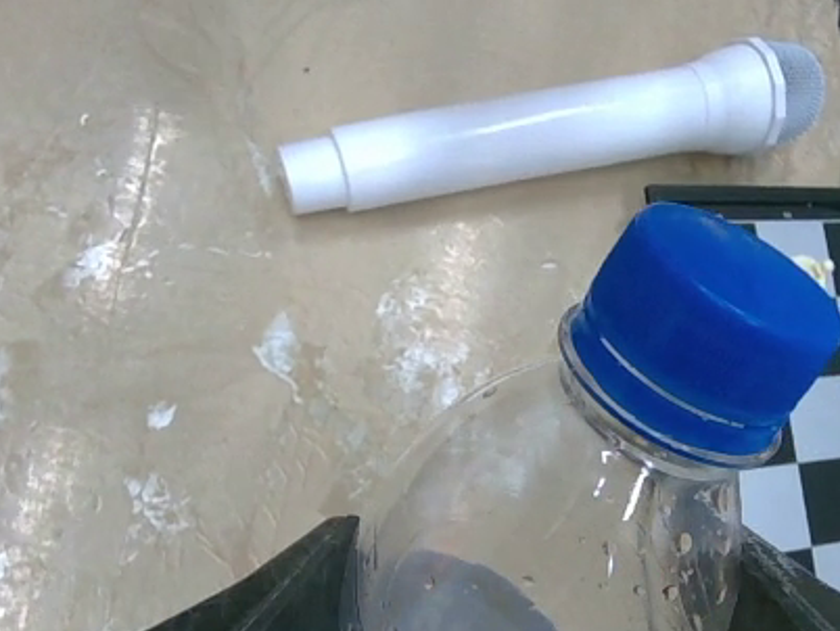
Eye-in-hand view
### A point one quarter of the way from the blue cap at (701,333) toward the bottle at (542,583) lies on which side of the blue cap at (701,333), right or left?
left

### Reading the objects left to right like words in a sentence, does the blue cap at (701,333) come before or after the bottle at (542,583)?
after

